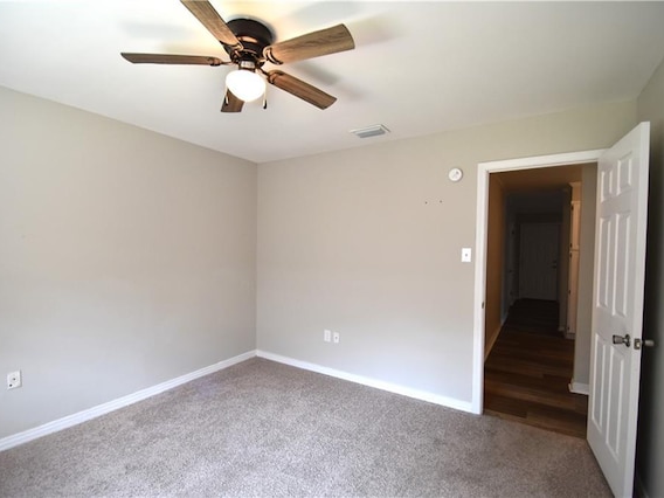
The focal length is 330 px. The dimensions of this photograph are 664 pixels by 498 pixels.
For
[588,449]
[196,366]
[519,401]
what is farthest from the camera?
[196,366]

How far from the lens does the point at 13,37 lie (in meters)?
1.71

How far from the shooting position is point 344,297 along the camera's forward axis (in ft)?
11.3

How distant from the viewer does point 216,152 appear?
3.57 metres

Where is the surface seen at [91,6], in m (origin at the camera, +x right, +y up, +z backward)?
(-1.03, 1.04, -1.45)

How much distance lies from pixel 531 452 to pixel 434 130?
8.27 ft

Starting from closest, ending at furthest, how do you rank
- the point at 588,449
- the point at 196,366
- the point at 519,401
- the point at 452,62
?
the point at 452,62
the point at 588,449
the point at 519,401
the point at 196,366

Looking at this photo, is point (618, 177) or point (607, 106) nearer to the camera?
point (618, 177)

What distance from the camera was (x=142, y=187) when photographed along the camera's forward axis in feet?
9.64

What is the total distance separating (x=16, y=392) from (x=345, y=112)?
3017 millimetres

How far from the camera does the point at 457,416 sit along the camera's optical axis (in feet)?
8.74

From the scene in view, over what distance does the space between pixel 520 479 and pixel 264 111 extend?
9.76ft

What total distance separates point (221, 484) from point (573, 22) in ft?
9.70

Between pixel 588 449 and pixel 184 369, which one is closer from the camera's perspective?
pixel 588 449

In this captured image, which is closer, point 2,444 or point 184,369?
point 2,444

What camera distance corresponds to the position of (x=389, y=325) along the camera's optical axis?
10.4ft

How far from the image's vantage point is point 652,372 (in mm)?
1714

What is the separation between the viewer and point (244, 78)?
59.0 inches

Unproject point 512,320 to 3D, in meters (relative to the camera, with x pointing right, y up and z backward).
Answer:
(3.32, -1.32, -5.96)

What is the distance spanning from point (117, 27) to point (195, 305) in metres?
2.46

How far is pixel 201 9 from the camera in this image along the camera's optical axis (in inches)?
47.0

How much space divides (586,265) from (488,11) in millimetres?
2775

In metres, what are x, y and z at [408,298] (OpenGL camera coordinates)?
(0.71, -0.46, -3.05)
